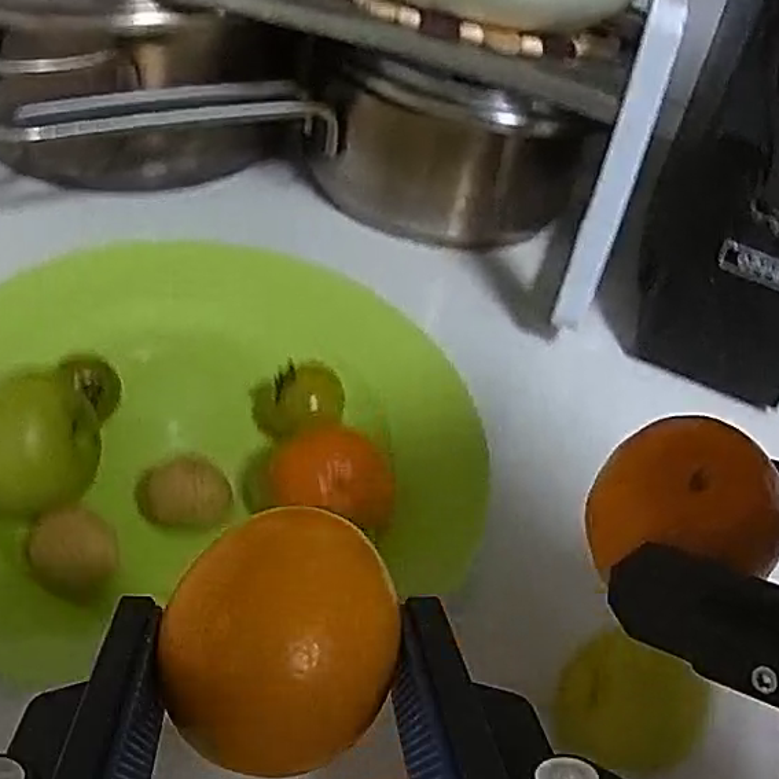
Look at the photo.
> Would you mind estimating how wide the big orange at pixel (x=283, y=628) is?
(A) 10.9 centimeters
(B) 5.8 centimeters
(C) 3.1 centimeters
C
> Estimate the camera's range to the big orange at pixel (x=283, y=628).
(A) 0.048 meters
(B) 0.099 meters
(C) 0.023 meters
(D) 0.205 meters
B
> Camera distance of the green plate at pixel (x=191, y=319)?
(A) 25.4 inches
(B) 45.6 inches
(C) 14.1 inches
C
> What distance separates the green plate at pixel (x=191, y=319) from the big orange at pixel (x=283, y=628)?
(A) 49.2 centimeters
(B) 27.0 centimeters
B
